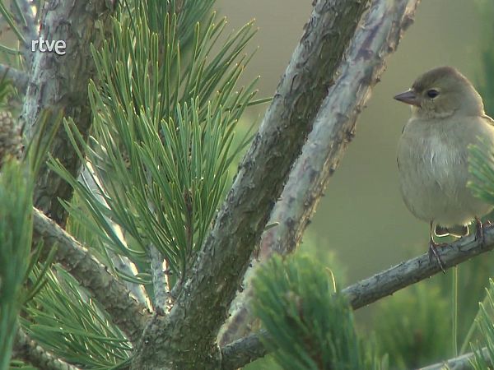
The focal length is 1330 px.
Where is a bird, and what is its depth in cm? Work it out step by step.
Position in the image: (443, 154)
Opposite edges: (443, 67), (443, 267)
Size in pixels = 267 - 67 = 200 px
Real size ≈ 11.5 cm
Distance from the camera = focal length * real size / size in pixels = 1330 * 11.5 / 200 = 76.5 cm
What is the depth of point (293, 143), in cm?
44.8
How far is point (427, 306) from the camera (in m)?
0.60
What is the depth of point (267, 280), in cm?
40.2
